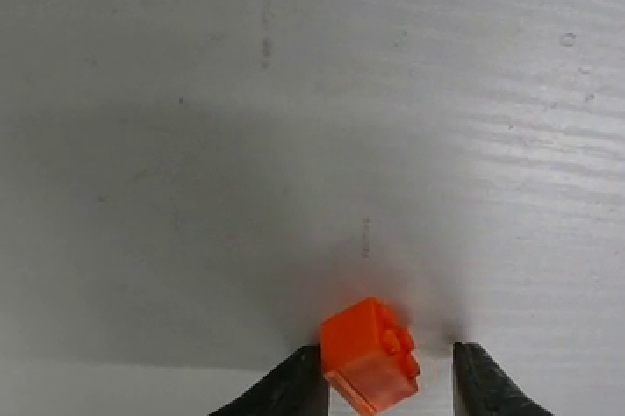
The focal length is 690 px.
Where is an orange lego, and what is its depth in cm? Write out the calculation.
Pixel: (369, 367)
Opposite edges: (342, 310), (394, 402)
Span in the image = sqrt((394 - 342)^2 + (402 - 310)^2) = 106 px
Real span ≈ 2.2 cm
Depth = focal length * real span / span in the image = 690 * 2.2 / 106 = 14.3 cm
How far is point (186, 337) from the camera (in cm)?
14.3
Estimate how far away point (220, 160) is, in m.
0.120
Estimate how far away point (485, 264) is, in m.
0.140
